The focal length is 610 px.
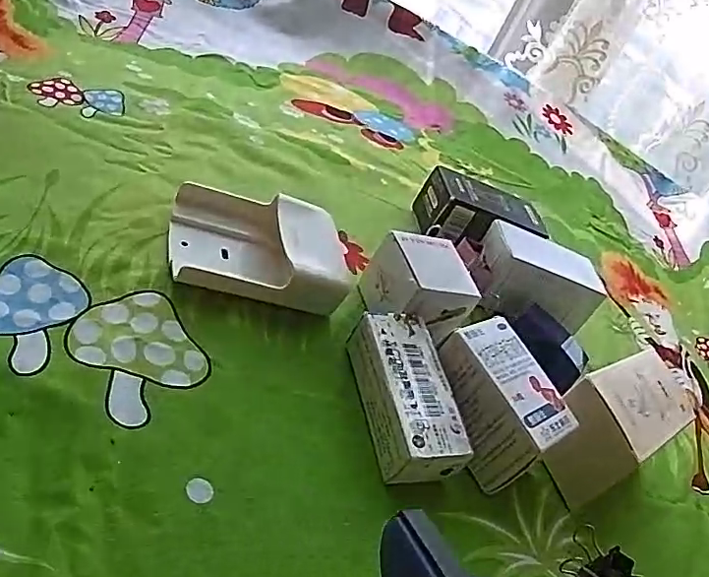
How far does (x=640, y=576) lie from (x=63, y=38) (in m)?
0.52

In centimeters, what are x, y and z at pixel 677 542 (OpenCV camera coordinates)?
(21.1, 14.3, 31.5)

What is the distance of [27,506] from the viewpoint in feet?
0.54

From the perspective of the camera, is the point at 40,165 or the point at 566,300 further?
the point at 566,300

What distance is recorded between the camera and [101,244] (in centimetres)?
26.0

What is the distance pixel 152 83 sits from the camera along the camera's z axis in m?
0.39

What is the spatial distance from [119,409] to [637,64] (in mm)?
716

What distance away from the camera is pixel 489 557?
0.24m

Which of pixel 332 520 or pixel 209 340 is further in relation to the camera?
pixel 209 340

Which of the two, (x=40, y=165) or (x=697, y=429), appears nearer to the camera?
(x=40, y=165)

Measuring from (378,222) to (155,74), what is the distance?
7.51 inches

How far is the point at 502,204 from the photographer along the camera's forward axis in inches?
15.48

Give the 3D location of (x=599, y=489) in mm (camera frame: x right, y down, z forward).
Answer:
(127, 92, 273)

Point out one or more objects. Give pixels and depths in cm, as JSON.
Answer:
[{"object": "boxes", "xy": [469, 349], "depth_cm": 26.5}]

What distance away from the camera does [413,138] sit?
0.51 meters

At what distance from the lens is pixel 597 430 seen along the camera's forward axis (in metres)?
0.27

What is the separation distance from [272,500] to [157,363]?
0.07 meters

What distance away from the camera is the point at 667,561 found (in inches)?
11.80
